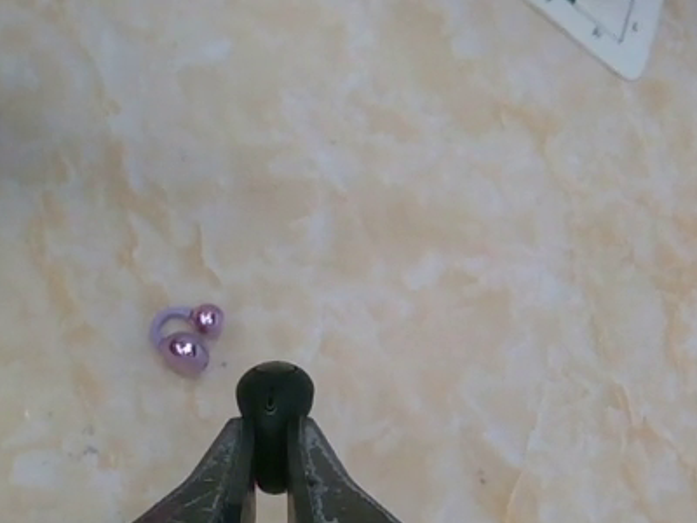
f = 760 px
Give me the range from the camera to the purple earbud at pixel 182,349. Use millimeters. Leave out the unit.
279
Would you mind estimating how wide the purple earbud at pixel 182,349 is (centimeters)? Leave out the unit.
2.5
